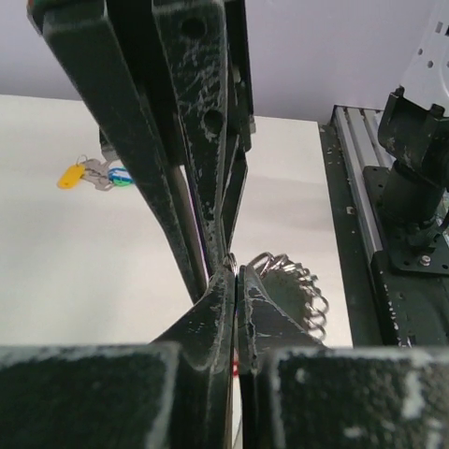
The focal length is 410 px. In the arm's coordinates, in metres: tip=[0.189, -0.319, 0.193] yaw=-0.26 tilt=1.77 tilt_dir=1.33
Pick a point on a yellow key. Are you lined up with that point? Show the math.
Yellow key: at (69, 178)
Spot straight below the gripper: below the image
Error right in the image ≈ -0.208 m
Error up in the image ≈ 0.330 m
Image right, in the arm's axes = (cos(yaw), sin(yaw)) = (cos(-0.26), sin(-0.26)) = (0.966, -0.257)
Image up, in the arm's axes = (-sin(yaw), cos(yaw)) = (0.257, 0.966)
Move = error right × image right + error up × image up = -0.208 × (0.966, -0.257) + 0.330 × (0.257, 0.966) = (-0.116, 0.372) m
New position = tip + move = (0.189, -0.319) + (-0.116, 0.372) = (0.073, 0.053) m
Distance to move = √((-0.116)² + 0.372²) = 0.390 m
Lined up (within 0.02 m)? 0.390 ≥ 0.02, so no
